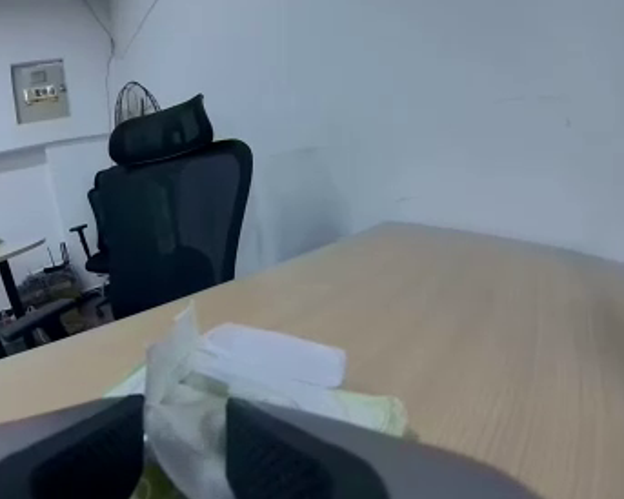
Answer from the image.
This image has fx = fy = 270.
Q: From the camera's point of view, is the spot at (390, 299) or the spot at (293, 117) farther away?
[a] the spot at (293, 117)
[b] the spot at (390, 299)
A: [a] the spot at (293, 117)
Q: Which is closer to where the photo was taken from, the spot at (84, 215) or the spot at (413, 275)?
[a] the spot at (413, 275)
[b] the spot at (84, 215)
A: [a] the spot at (413, 275)
Q: What distance separates the spot at (108, 122) from the camera?
[a] 738 mm
[b] 1146 mm
[c] 1777 mm
[d] 2758 mm
A: [c] 1777 mm
Q: Find the distance between the spot at (26, 166) and the camera.
[a] 684 mm
[b] 1346 mm
A: [b] 1346 mm
